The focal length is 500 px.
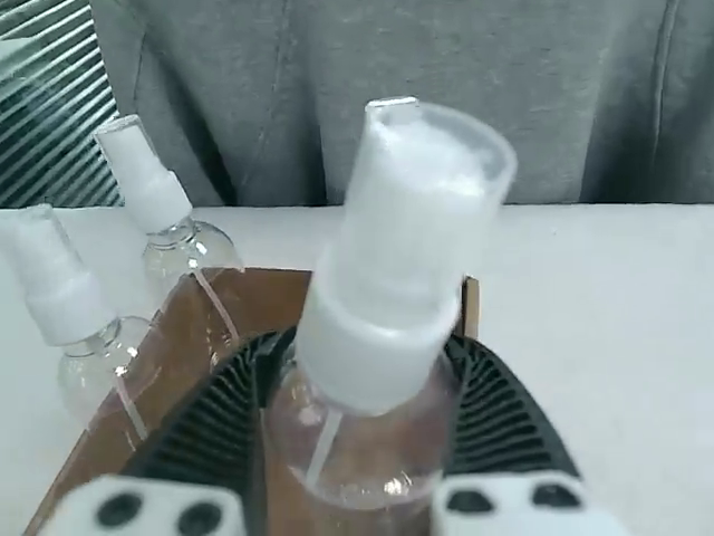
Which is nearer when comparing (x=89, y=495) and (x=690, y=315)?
(x=89, y=495)

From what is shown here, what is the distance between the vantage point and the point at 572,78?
32.7 cm

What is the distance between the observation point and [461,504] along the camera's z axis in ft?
0.241

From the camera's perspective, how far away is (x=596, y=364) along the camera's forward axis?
0.262m

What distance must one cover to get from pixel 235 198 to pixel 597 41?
299mm

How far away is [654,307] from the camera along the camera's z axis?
0.285m

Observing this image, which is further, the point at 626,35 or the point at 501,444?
the point at 626,35

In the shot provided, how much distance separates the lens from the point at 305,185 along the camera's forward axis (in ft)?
1.410

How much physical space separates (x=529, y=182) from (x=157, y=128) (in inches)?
11.90

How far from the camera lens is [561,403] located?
0.249m

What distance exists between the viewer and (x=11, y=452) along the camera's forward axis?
272 mm

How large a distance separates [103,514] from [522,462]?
64 millimetres

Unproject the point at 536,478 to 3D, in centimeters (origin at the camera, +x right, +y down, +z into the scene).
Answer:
(2.6, 3.3, 7.9)

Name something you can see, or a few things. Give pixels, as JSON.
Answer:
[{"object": "capped bottle", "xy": [379, 336]}]

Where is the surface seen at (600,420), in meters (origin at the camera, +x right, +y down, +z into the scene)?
(0.110, 0.072, 0.239)

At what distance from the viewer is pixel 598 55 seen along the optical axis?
31.5 cm

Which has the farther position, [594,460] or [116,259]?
[116,259]

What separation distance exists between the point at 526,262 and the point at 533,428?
0.242m
